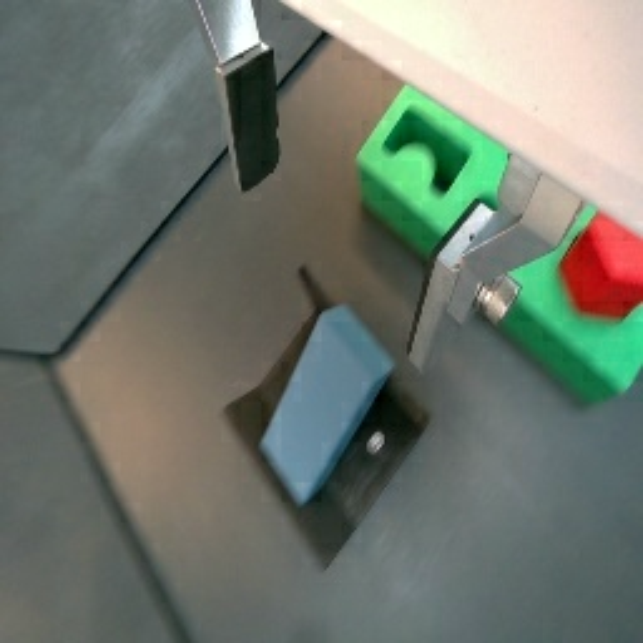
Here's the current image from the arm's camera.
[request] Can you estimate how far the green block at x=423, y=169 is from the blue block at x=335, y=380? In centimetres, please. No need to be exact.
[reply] 15 cm
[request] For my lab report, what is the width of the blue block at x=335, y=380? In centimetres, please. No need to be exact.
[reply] 5 cm
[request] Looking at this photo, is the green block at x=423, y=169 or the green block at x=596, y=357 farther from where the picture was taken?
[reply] the green block at x=423, y=169
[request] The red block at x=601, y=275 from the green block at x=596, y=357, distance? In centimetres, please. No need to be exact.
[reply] 5 cm
